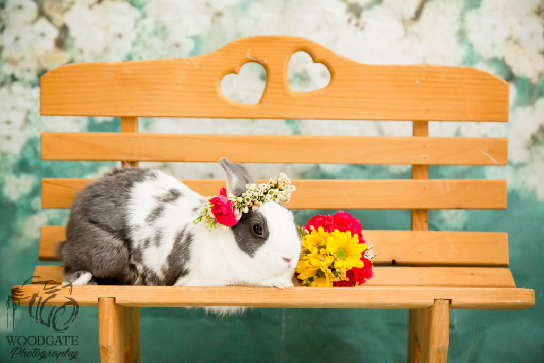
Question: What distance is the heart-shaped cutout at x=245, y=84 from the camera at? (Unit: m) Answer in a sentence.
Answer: From where the picture was taken, the heart-shaped cutout at x=245, y=84 is about 1.035 meters away.

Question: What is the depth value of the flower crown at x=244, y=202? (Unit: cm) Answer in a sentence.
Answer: The flower crown at x=244, y=202 appears at a camera distance of 75.8 centimeters.

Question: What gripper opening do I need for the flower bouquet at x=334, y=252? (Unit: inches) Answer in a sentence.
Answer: The true width of the flower bouquet at x=334, y=252 is 3.8 inches.

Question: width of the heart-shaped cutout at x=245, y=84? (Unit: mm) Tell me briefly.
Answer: The heart-shaped cutout at x=245, y=84 has a width of 61 millimeters.

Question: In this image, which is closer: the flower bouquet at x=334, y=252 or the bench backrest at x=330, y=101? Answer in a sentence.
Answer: When the flower bouquet at x=334, y=252 and the bench backrest at x=330, y=101 are compared by distance to the camera, the closer is the flower bouquet.

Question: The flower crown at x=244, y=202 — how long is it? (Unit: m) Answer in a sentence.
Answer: The span of the flower crown at x=244, y=202 along its longest direction is 0.124 meters.

